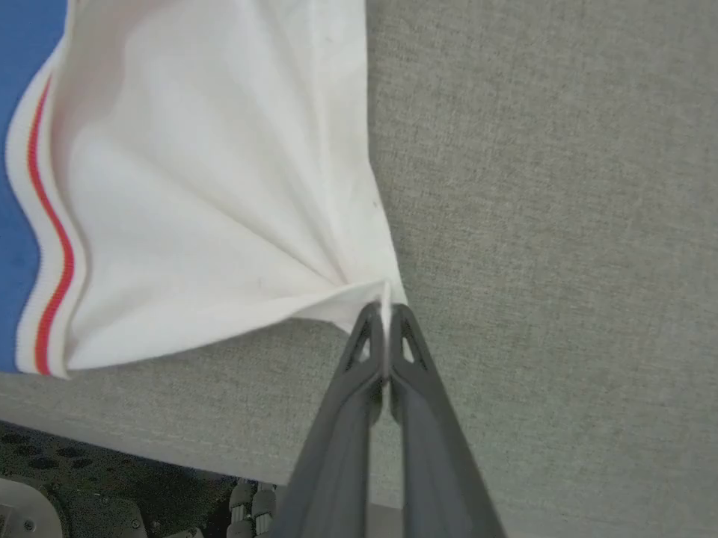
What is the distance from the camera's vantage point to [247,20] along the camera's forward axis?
0.125 metres

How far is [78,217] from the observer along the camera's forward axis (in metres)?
0.125

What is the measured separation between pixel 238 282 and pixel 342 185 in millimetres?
48

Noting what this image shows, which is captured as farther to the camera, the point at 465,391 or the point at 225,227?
the point at 465,391

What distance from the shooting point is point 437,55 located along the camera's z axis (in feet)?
0.452

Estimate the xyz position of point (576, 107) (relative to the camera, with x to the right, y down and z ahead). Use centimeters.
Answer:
(8.7, -6.6, 14.2)

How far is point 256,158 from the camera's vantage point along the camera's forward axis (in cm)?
12.5

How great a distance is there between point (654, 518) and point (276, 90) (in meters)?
0.238

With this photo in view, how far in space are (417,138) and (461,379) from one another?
98mm

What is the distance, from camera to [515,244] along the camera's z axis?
14.6cm

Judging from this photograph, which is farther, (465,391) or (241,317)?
(465,391)

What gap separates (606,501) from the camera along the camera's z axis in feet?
0.502

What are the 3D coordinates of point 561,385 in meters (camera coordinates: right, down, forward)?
(0.085, 0.049, 0.151)

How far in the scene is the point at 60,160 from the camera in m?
0.123

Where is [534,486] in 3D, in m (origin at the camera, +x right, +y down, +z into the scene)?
(0.075, 0.093, 0.153)

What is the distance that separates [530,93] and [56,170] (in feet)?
0.561

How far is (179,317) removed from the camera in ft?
0.422

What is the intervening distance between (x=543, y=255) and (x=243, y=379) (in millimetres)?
128

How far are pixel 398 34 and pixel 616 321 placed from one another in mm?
146

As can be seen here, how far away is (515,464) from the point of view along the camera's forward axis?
0.153 m
